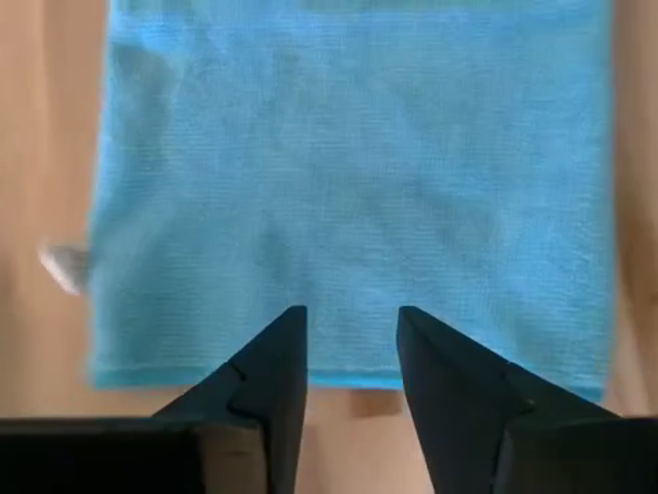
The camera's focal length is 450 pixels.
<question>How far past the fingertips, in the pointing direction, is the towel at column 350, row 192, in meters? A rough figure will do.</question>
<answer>0.07 meters</answer>
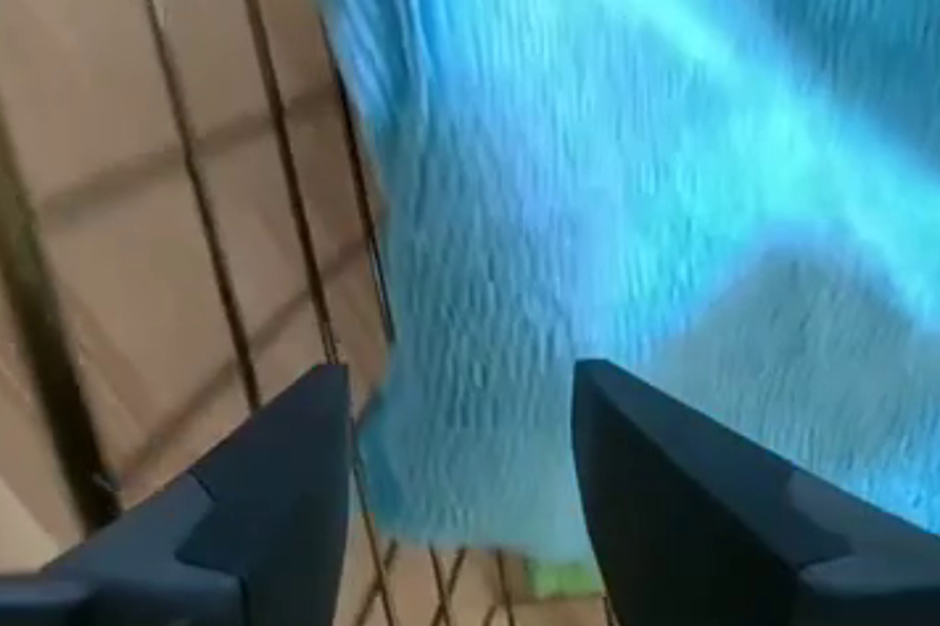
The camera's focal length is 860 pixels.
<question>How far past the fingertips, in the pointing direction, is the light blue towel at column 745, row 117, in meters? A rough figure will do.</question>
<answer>0.06 meters</answer>
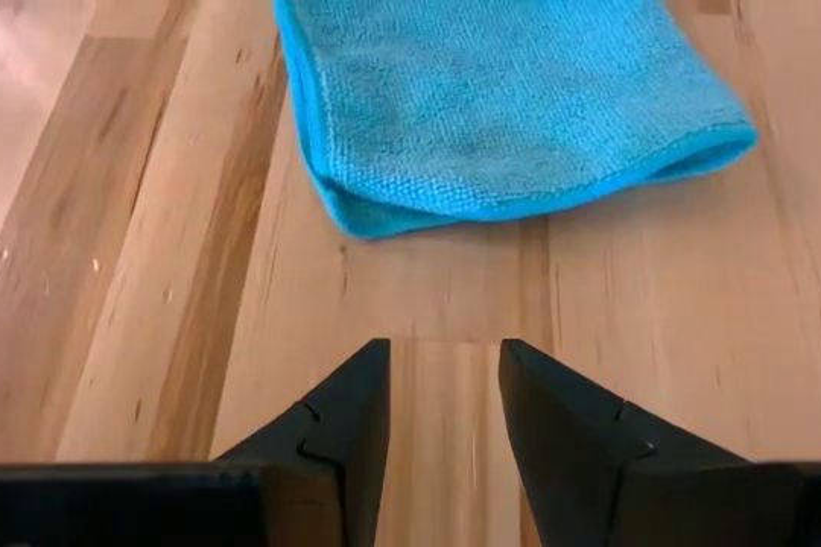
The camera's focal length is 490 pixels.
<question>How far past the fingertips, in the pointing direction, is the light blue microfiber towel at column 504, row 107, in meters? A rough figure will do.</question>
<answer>0.08 meters</answer>
